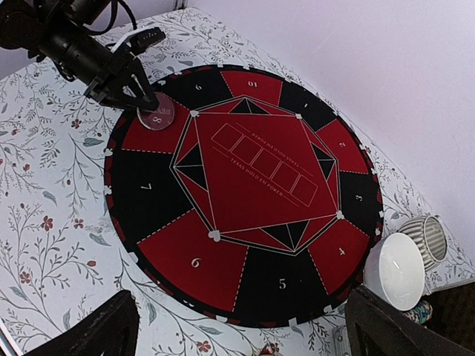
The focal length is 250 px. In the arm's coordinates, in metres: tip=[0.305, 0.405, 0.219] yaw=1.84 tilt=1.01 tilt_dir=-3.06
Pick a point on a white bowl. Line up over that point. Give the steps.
White bowl: pixel (395, 274)
Going straight down, the gripper lands at: (193, 310)
Error right in the picture ≈ 0.303 m
Error up in the picture ≈ 0.027 m
Picture right, in the arm's axes = (cos(yaw), sin(yaw)) = (cos(1.84), sin(1.84)) = (-0.266, 0.964)
Picture up, in the arm's axes = (-sin(yaw), cos(yaw)) = (-0.964, -0.266)
Move = error right × picture right + error up × picture up = 0.303 × (-0.266, 0.964) + 0.027 × (-0.964, -0.266) = (-0.107, 0.285) m
Goal = tip + move = (0.305, 0.405) + (-0.107, 0.285) = (0.198, 0.690) m
Distance to move = √((-0.107)² + 0.285²) = 0.304 m
Lined up before the move (within 0.02 m)? 0.304 ≥ 0.02, so no
